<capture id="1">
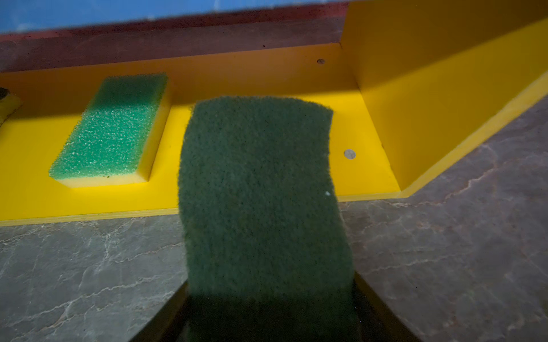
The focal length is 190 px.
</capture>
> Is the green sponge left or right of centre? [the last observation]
Left
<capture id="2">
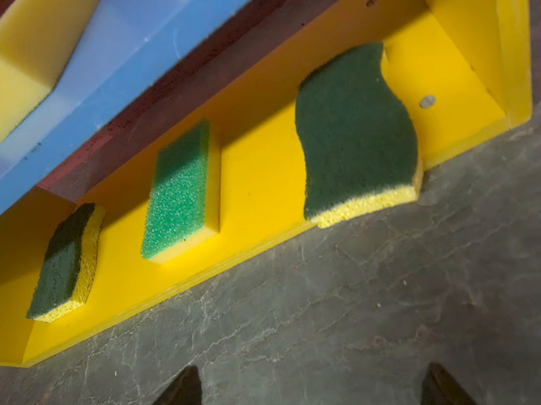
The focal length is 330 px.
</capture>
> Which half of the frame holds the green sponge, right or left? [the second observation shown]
Right
